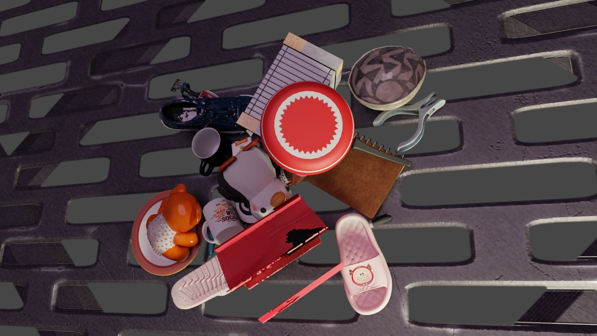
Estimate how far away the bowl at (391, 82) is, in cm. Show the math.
Edge pixels: (348, 77), (425, 77)
Actual span ≈ 18.4 cm
Span in pixels = 425 - 348 = 77 px
Focal length ≈ 430 px
Distance from the camera = focal length * actual span / span in pixels = 430 * 18.4 / 77 = 102.8 cm
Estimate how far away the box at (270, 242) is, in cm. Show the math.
Edge pixels: (224, 277), (316, 214)
Actual span ≈ 22.9 cm
Span in pixels = sqrt((316 - 224)^2 + (277 - 214)^2) = 112 px
Distance from the camera = focal length * actual span / span in pixels = 430 * 22.9 / 112 = 87.9 cm
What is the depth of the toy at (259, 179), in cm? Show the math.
Edge pixels: (231, 157), (270, 212)
Actual span ≈ 15.7 cm
Span in pixels = sqrt((270 - 231)^2 + (212 - 157)^2) = 67 px
Distance from the camera = focal length * actual span / span in pixels = 430 * 15.7 / 67 = 100.8 cm
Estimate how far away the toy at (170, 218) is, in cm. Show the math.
Edge pixels: (197, 200), (155, 251)
Actual span ≈ 17.1 cm
Span in pixels = sqrt((197 - 155)^2 + (251 - 200)^2) = 66 px
Distance from the camera = focal length * actual span / span in pixels = 430 * 17.1 / 66 = 111.4 cm
